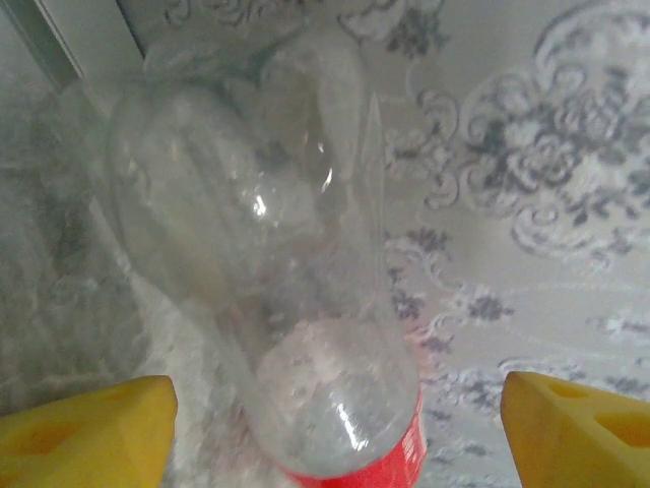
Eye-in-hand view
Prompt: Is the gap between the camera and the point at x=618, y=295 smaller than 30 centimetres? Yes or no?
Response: yes

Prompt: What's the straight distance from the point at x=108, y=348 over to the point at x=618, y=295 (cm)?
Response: It's about 13.3 centimetres.

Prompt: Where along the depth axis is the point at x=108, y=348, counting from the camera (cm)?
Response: Roughly 9.0 centimetres from the viewpoint.

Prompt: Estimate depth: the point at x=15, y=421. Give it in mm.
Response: Roughly 69 millimetres.

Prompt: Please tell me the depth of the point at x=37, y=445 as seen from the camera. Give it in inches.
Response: 2.8 inches.

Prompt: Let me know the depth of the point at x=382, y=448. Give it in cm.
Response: Roughly 12.3 centimetres.

